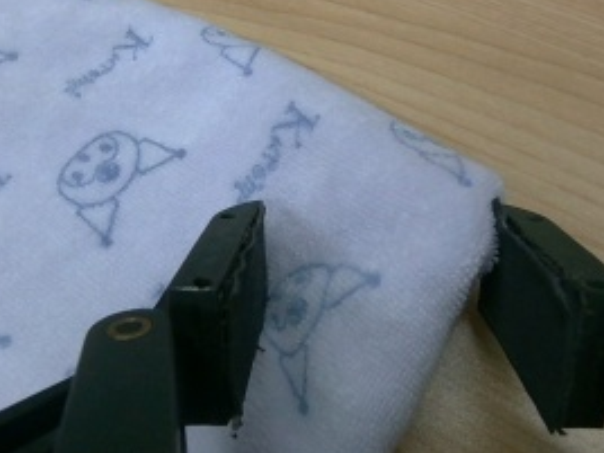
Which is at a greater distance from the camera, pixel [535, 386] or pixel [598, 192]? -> Pixel [598, 192].
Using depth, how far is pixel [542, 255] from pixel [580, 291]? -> ~1.0 cm.
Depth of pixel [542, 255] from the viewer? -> ~7.2 cm.
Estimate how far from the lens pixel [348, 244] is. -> ~9.3 cm.
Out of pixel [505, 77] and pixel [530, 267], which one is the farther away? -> Pixel [505, 77].
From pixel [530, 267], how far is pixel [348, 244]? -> ~3.3 cm.
